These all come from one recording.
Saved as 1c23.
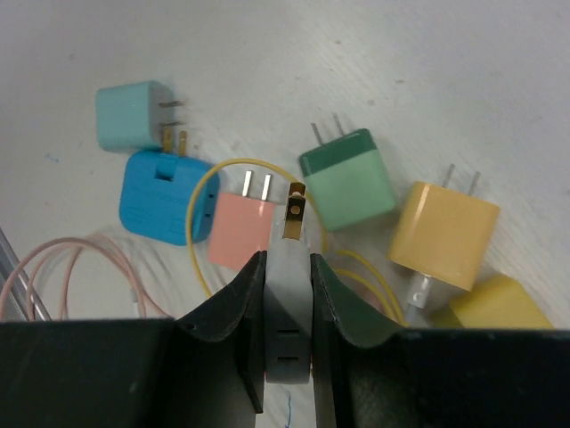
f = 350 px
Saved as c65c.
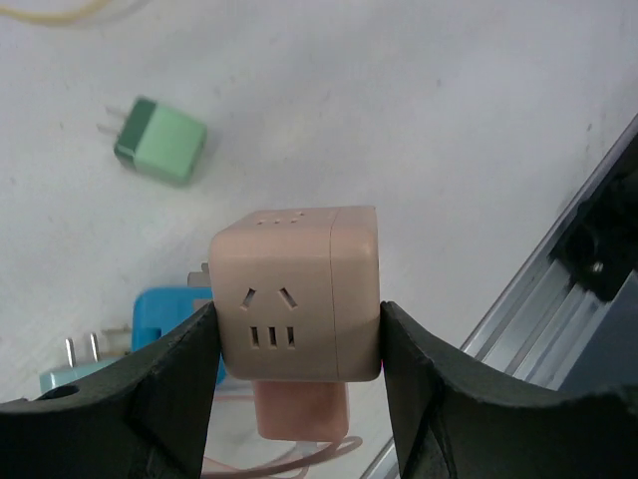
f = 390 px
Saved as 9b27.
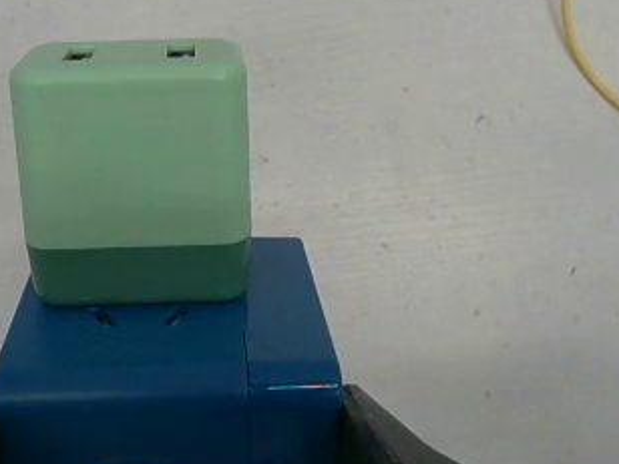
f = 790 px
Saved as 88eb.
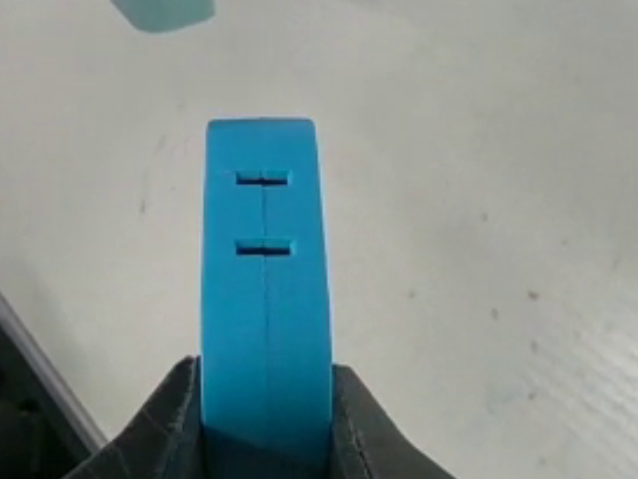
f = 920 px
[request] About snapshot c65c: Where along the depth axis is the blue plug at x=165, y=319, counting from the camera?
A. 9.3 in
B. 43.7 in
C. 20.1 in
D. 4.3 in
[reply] A.
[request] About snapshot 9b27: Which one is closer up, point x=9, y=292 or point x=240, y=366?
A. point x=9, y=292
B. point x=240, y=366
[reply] B.
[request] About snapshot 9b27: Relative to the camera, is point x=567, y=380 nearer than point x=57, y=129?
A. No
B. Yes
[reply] A.
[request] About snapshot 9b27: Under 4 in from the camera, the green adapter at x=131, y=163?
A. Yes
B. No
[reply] B.
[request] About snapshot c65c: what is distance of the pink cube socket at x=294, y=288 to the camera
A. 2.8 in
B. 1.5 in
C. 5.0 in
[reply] C.
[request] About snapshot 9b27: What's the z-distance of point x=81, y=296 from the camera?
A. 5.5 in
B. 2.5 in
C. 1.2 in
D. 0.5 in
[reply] A.
